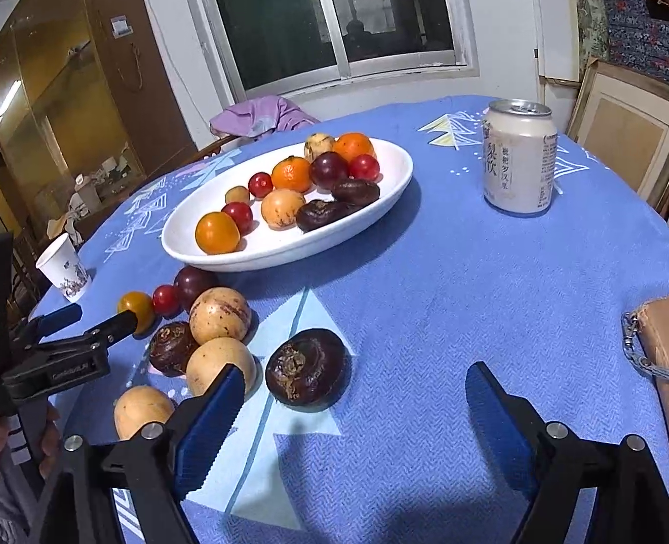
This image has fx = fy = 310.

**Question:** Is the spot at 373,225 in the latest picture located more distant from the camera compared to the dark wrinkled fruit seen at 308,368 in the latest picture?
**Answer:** Yes.

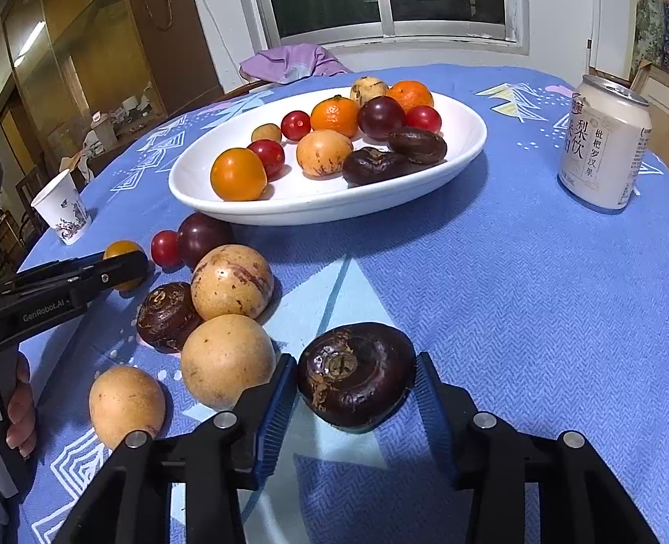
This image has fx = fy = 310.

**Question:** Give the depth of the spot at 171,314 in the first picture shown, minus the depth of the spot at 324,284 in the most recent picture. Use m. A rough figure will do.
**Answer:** 0.08 meters.

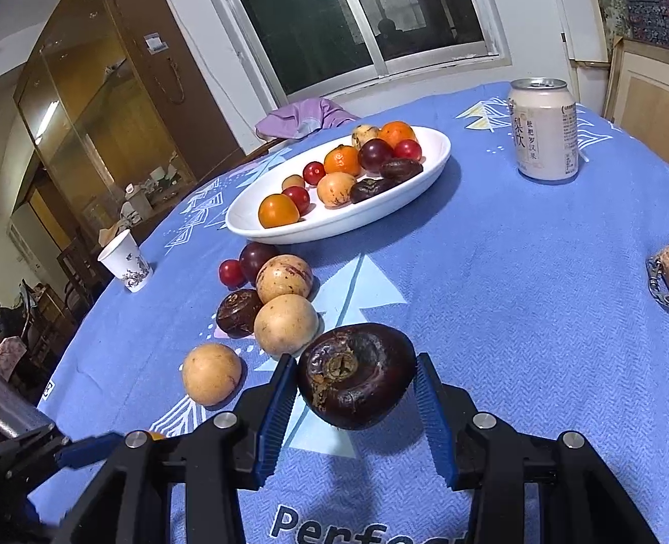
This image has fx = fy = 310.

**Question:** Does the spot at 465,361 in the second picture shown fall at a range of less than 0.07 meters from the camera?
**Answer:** No.

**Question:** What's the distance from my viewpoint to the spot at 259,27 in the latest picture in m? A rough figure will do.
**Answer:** 1.20 meters.

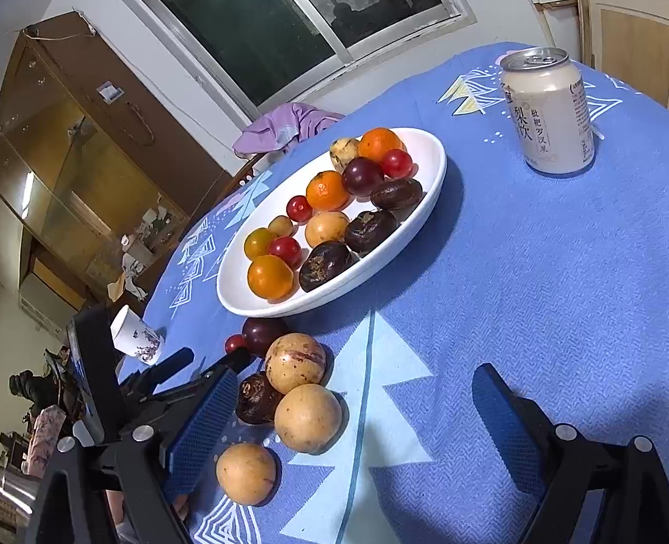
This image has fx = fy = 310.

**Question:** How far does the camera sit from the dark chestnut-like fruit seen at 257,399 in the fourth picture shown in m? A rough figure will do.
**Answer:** 0.21 meters.

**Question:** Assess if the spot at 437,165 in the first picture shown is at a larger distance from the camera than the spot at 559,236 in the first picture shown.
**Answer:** Yes.

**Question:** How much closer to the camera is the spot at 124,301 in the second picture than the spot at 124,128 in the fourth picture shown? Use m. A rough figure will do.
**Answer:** 0.79 meters.

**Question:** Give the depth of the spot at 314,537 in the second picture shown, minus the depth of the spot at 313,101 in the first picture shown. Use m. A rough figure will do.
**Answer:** -1.16 meters.

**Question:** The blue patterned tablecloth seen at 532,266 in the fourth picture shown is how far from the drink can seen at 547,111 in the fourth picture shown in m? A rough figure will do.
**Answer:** 0.11 meters.

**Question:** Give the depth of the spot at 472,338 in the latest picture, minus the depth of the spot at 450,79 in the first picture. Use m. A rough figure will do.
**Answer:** -0.92 meters.

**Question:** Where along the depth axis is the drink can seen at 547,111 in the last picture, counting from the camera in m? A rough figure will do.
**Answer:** 0.15 meters.

